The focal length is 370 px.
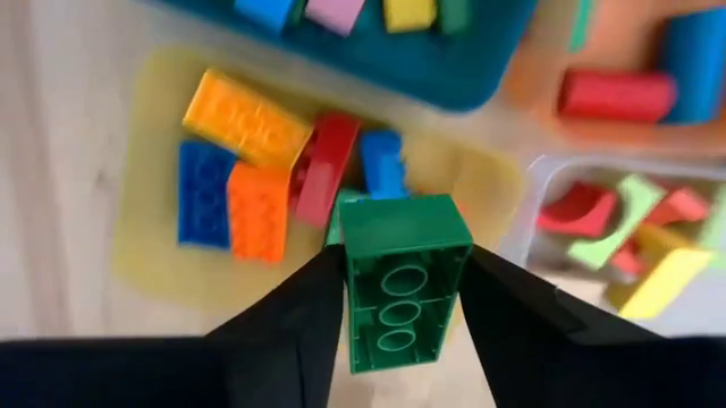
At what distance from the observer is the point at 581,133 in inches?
7.34

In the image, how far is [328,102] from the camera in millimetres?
224

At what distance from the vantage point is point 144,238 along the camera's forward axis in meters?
0.251

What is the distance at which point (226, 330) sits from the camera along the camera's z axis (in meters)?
0.060

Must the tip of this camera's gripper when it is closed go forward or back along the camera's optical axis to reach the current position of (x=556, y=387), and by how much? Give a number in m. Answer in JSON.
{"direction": "back", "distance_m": 0.048}

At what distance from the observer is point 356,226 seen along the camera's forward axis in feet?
0.315

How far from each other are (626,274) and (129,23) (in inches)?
13.64

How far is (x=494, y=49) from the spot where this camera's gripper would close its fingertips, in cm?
12.0

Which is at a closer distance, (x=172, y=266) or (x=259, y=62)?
(x=259, y=62)

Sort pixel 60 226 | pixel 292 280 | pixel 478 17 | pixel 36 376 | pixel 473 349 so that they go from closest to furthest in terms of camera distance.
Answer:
1. pixel 36 376
2. pixel 292 280
3. pixel 478 17
4. pixel 60 226
5. pixel 473 349

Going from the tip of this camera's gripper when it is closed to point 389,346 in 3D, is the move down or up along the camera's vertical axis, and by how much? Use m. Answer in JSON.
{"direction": "down", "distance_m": 0.026}

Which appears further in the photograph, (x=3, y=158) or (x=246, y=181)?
(x=3, y=158)

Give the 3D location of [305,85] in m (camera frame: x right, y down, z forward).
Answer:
(-0.036, -0.072, 0.220)

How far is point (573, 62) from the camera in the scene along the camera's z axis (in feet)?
0.704

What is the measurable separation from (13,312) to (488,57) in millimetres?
368

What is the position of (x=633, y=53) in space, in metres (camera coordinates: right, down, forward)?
(0.162, -0.092, 0.221)

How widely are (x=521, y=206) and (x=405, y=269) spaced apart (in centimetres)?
17.9

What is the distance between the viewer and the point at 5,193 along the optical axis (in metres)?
0.242

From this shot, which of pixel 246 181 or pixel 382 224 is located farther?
pixel 246 181

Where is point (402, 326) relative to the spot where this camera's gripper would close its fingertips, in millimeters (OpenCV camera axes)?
(1, 19, 5)

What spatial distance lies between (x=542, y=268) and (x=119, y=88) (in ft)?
0.945

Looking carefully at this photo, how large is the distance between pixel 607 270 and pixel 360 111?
0.649ft

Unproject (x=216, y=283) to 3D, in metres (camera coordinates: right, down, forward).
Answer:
(-0.107, 0.056, 0.265)

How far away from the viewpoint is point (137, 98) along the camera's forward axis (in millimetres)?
219

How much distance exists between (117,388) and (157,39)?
22.7 centimetres

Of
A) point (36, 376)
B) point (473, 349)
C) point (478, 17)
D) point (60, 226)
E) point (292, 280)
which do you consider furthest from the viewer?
point (473, 349)

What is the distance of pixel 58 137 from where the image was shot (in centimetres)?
22.7
